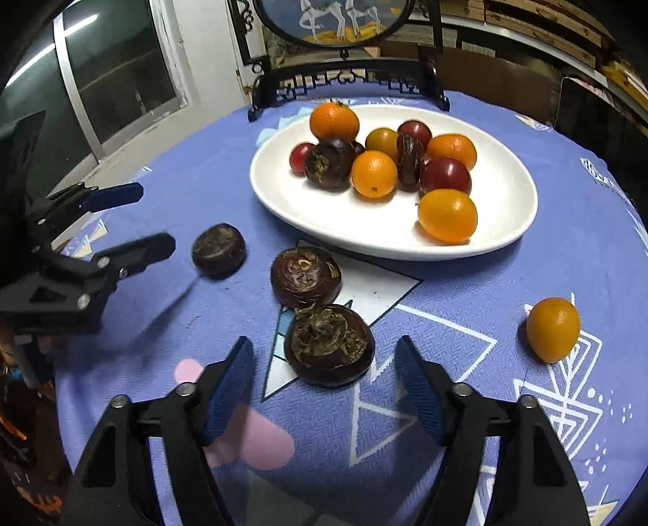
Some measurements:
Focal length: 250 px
| lens-to-pixel 200,321 distance | 15 cm |
| pixel 497,131 → pixel 439,292 length | 37 cm |
| range offset pixel 294,134 behind pixel 232,433 | 14 cm |
| pixel 294,134 → pixel 322,320 length | 22 cm |
| pixel 232,433–pixel 371,410 distance | 7 cm |
| farther-by pixel 497,131 vs pixel 371,410 | 18 cm |
| greater camera distance (pixel 322,320, pixel 439,292) | Pixel 439,292 |
